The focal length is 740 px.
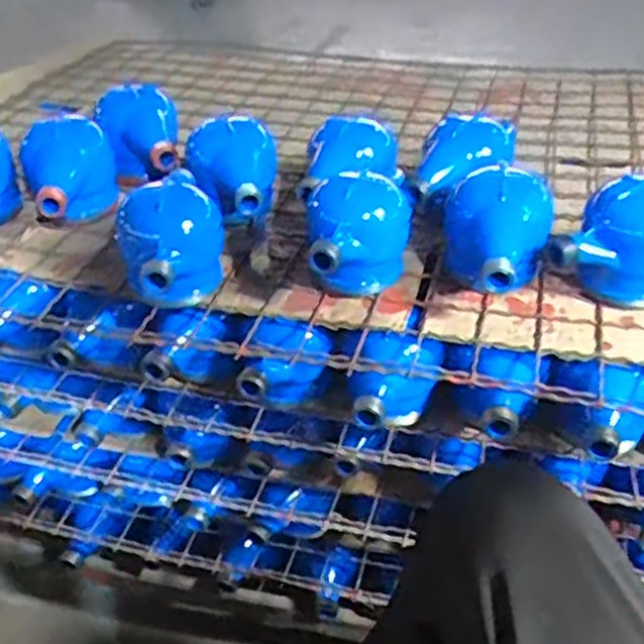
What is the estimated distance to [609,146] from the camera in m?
0.86

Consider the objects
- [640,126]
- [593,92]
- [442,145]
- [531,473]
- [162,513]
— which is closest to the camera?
[531,473]

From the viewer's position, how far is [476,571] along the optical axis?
0.41 meters

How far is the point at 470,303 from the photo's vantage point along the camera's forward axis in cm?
60.7

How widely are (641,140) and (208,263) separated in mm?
540

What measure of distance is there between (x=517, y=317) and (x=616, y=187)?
122mm

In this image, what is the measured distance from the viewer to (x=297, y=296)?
2.048ft

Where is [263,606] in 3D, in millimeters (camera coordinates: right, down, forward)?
(-62, 306, 776)

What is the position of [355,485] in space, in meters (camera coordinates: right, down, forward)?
(0.032, 0.156, 0.700)

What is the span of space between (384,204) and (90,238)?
28.2cm

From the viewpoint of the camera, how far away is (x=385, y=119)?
3.127 ft

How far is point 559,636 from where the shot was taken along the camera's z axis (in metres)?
0.39

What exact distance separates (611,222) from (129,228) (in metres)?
0.37

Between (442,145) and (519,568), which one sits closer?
(519,568)

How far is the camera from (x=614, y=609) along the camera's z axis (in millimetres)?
388

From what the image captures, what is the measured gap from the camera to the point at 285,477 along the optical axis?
2.305ft

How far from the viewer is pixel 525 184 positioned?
0.58 meters

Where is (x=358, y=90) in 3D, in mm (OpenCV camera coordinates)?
(49, -310, 1020)

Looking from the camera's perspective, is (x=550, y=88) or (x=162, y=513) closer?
(x=162, y=513)

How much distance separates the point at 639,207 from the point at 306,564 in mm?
467

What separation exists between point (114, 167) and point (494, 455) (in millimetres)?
449

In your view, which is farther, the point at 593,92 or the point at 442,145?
the point at 593,92

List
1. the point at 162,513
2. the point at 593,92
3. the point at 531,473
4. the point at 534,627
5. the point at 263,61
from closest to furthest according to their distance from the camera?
1. the point at 534,627
2. the point at 531,473
3. the point at 162,513
4. the point at 593,92
5. the point at 263,61
